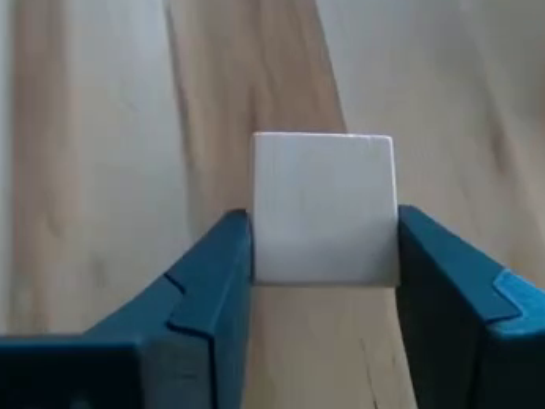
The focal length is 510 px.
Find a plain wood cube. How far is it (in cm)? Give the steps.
Location: (323, 230)
Edges: (325, 134), (325, 285)
Size in the image = 285 - 134 = 151 px
Real size ≈ 3.0 cm
Depth = focal length · real size / size in the image = 510 · 3.0 / 151 = 10.1 cm
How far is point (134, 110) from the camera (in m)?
0.134
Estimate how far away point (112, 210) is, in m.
0.124
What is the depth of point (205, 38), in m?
0.144
